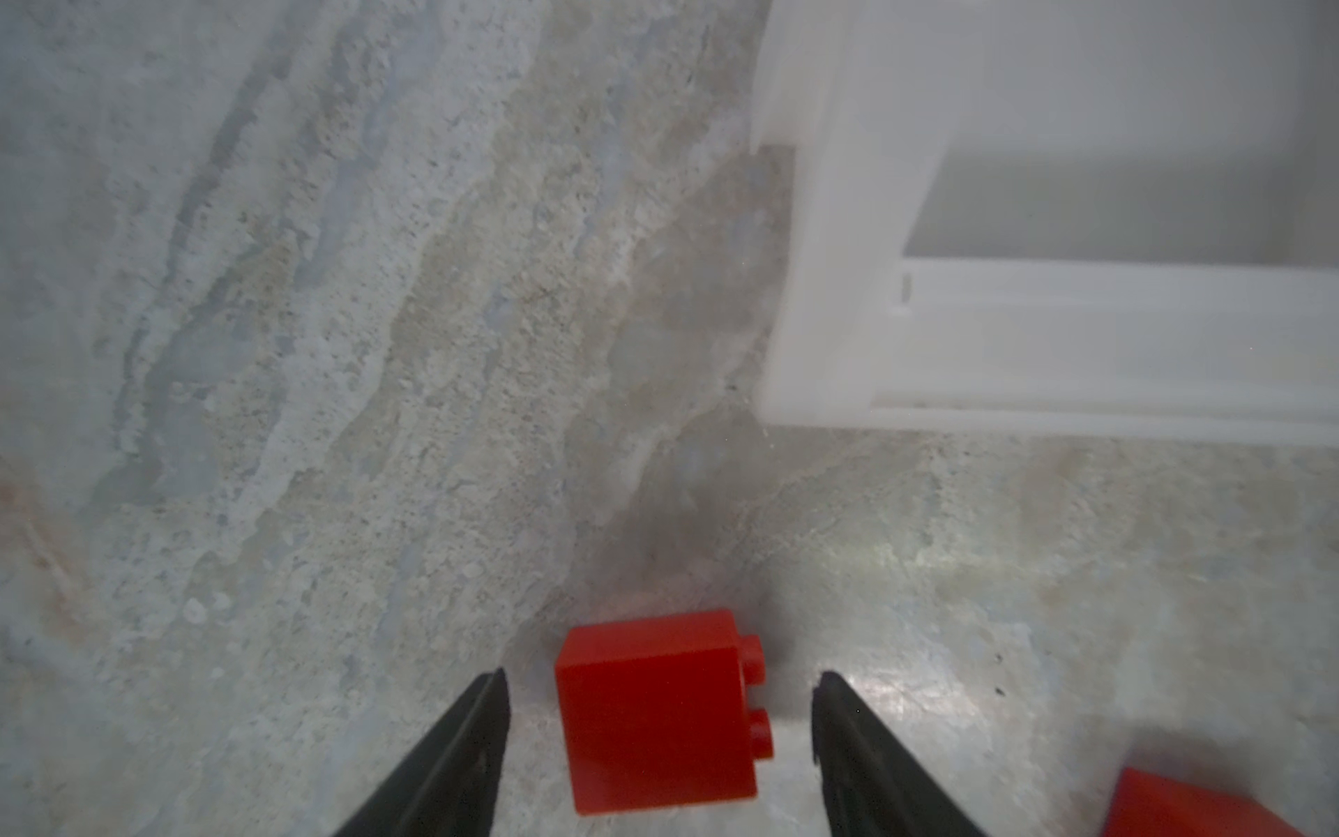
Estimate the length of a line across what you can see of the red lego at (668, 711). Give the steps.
True span ≈ 3.8 cm
Edge pixels: (563, 724), (746, 702)
Span in the image = √((746 - 563)² + (724 - 702)²) = 184 px
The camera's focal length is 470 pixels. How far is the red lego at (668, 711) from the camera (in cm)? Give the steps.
Depth = focal length · true span / span in the image = 470 · 3.8 / 184 = 9.7 cm
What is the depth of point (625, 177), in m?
0.10
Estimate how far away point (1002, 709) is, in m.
0.11
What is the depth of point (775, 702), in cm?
11.0
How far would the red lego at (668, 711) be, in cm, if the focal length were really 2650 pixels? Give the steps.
Depth = focal length · true span / span in the image = 2650 · 3.8 / 184 = 54.7 cm
